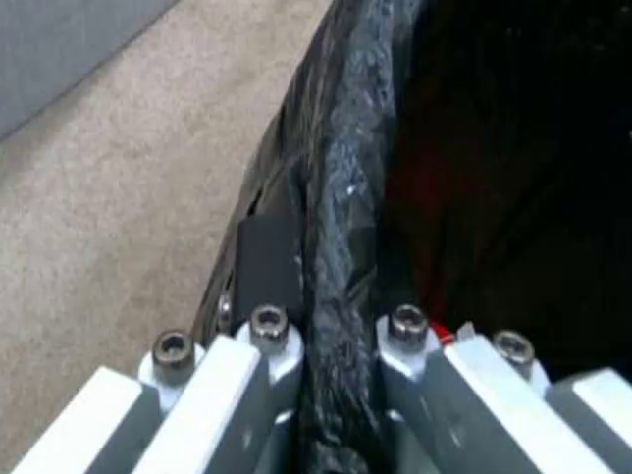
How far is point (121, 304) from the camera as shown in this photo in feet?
1.341

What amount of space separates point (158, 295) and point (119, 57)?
231 millimetres

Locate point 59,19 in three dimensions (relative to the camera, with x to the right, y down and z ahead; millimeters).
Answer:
(-247, -158, 430)

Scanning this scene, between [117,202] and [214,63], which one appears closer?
[117,202]

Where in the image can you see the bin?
(353,113)

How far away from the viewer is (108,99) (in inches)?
19.39

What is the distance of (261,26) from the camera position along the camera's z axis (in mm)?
583

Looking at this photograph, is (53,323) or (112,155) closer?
(53,323)

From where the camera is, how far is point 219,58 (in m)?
0.548

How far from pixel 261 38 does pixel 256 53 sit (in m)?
0.022

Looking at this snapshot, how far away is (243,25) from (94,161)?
0.744ft

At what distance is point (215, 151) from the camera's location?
494mm

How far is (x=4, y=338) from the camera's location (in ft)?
1.235

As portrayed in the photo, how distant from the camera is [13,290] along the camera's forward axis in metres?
0.393

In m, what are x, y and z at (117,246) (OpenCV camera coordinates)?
(-0.185, 0.007, 0.429)

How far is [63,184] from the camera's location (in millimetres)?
442

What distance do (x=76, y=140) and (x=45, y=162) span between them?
3.4cm

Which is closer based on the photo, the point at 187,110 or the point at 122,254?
the point at 122,254
